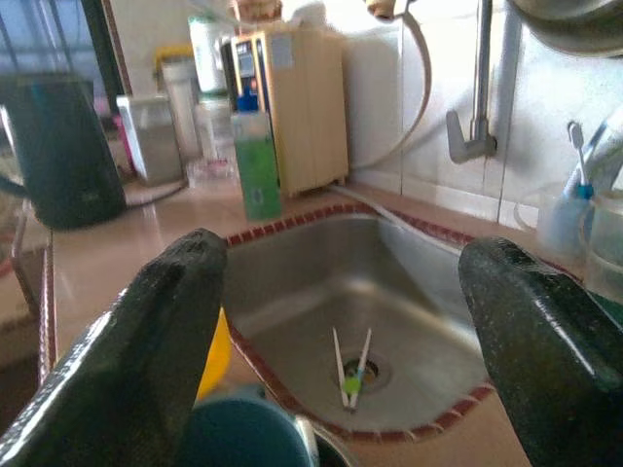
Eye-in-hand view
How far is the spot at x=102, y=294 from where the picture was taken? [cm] Looks like 46.5 centimetres.
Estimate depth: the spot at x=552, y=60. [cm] It's 44.3 centimetres away.
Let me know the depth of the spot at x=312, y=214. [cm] I'd estimate 65.7 centimetres.
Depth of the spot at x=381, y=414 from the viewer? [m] I'd estimate 0.461 metres.
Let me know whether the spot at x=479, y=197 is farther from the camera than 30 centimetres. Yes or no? yes
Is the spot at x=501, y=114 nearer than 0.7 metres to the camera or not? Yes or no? yes
